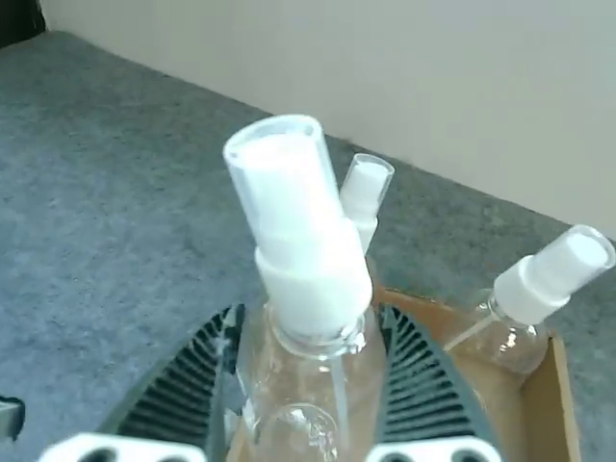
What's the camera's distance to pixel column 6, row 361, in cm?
26.2 centimetres

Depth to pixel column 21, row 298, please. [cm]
29.3 centimetres

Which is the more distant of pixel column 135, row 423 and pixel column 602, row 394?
pixel column 602, row 394

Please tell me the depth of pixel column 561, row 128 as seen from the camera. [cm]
33.2 centimetres

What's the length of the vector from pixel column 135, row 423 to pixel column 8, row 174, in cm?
39.7 centimetres

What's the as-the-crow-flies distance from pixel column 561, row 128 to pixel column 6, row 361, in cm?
41.2 centimetres

